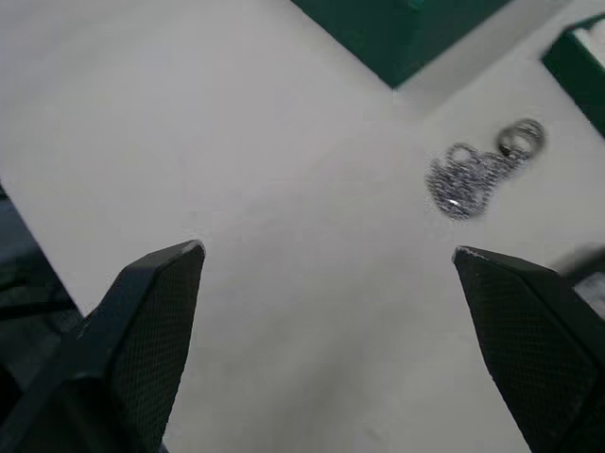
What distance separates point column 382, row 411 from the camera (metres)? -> 0.130m
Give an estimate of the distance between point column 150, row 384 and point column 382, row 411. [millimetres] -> 92mm
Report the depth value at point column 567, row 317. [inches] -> 2.5in
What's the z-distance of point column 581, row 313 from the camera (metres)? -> 0.065m
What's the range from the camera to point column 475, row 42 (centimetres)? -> 22.2cm
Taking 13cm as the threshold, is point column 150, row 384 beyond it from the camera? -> No
